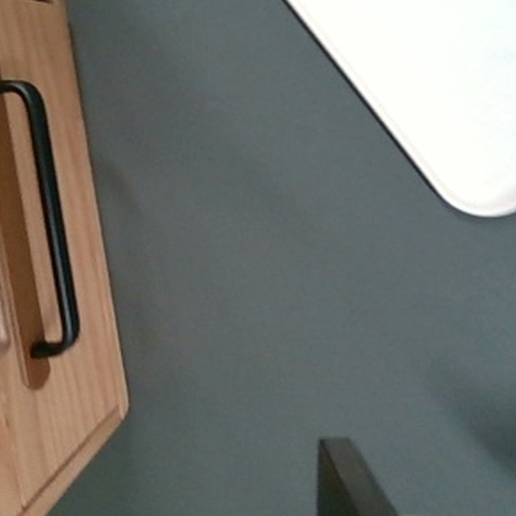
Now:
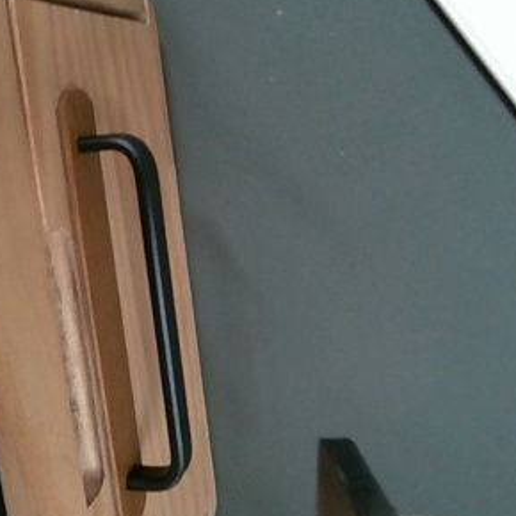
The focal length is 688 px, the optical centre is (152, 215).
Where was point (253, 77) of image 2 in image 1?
[140, 46]
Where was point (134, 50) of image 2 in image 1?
[40, 24]
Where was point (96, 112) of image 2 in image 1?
[3, 67]
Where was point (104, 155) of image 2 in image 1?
[7, 99]
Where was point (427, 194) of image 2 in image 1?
[277, 134]
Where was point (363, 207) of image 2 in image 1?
[229, 147]
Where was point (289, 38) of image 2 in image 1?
[166, 13]
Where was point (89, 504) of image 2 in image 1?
out of view
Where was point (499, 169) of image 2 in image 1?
[328, 111]
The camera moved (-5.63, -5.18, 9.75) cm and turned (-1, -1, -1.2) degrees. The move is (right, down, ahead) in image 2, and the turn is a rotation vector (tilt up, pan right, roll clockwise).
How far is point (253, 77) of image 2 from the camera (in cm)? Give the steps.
In image 1: (140, 46)
Lens distortion: small
With the camera's turn undone = (140, 46) rotated by (1, 1, 1.2) degrees = (156, 33)
Disparity in x = 156 - 253 = -97 px
Pixels from centre = 156 - 152 = 4 px
Depth = (focal length * move right - pixels from centre * move ahead) / disparity = (688 * (-5.63) - 4 * 9.75) / (-97) = (-3873.44 - 39) / (-97) = -3912.44 / (-97) = 40.3 cm
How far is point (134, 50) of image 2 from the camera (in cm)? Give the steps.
In image 1: (40, 24)
Lens distortion: small
With the camera's turn undone = (40, 24) rotated by (1, 1, 1.2) degrees = (56, 9)
Disparity in x = 56 - 134 = -78 px
Pixels from centre = 56 - 152 = -96 px
Depth = (focal length * move right - pixels from centre * move ahead) / disparity = (688 * (-5.63) - (-96) * 9.75) / (-78) = (-3873.44 - (-936)) / (-78) = -2937.44 / (-78) = 37.7 cm
